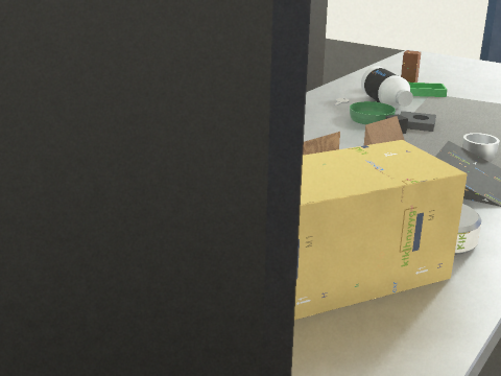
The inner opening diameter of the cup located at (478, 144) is 4 cm.
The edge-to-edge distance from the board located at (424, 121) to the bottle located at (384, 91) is 2 cm.
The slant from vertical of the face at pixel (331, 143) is 0 deg.
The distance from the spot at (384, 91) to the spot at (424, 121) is 12 cm.
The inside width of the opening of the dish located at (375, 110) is 8 cm.
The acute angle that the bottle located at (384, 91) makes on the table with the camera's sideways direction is 73 deg.
